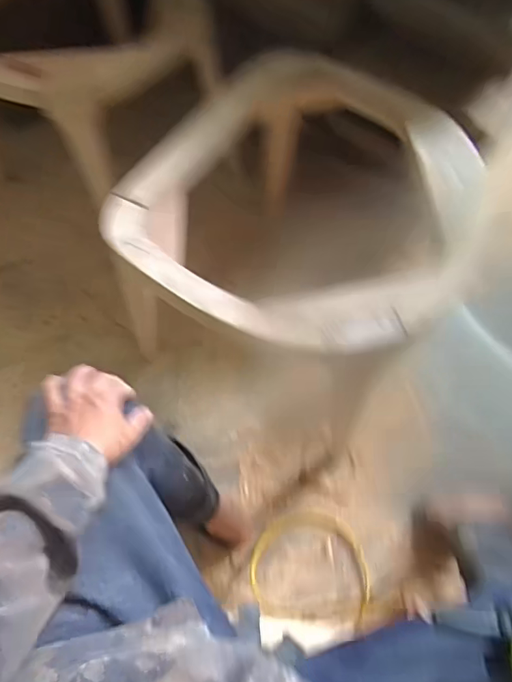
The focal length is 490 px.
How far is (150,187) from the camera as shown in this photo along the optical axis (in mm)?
713

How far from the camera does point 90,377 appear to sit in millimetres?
585

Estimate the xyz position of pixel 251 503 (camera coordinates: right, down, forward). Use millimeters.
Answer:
(-8, 319, 956)

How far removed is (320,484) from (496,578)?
38.5 centimetres

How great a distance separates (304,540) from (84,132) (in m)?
0.875

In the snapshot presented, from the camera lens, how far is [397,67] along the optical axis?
87.5 cm

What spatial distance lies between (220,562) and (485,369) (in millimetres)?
707

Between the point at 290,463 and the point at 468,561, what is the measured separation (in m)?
0.383

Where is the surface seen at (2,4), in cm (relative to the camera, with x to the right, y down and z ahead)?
(-51.4, -68.4, 98.9)

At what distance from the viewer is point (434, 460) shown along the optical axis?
974 millimetres

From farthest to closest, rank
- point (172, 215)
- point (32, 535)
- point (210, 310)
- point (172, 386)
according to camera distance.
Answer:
point (172, 386), point (172, 215), point (210, 310), point (32, 535)

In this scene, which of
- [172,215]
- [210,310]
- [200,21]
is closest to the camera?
[210,310]

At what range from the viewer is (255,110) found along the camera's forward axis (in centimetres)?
92.0

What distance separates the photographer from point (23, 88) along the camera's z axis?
0.907 meters

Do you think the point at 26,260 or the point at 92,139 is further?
the point at 26,260

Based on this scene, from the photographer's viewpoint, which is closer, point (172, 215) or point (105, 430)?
point (105, 430)

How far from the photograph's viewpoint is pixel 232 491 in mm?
970

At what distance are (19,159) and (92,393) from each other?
102.1 centimetres

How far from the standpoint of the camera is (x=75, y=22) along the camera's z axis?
125.6 cm

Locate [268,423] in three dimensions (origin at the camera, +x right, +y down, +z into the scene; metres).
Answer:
(0.027, 0.177, 1.036)

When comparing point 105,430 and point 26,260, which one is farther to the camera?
point 26,260

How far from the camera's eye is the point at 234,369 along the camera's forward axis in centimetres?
106.8

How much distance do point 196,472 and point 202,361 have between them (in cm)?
34.5
